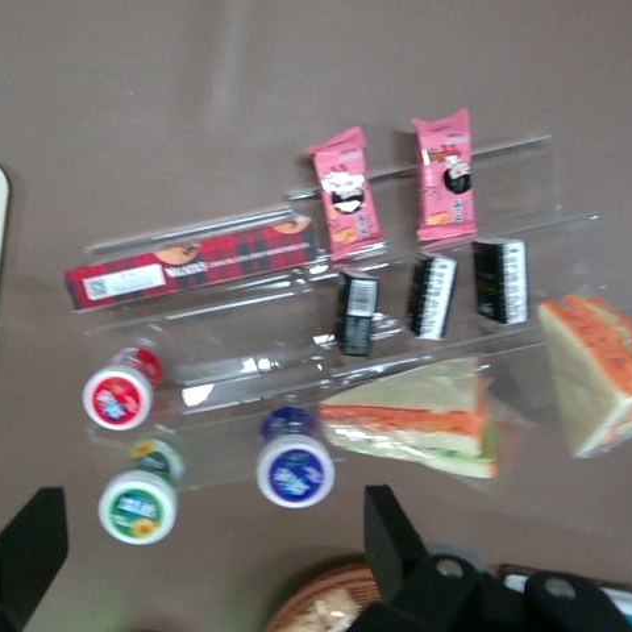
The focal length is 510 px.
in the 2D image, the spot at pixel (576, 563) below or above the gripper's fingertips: Below
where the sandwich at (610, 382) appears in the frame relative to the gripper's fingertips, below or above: Above
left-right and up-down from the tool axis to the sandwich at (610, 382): Right: 266 mm; down: 20 mm
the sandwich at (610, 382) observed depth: 361 mm
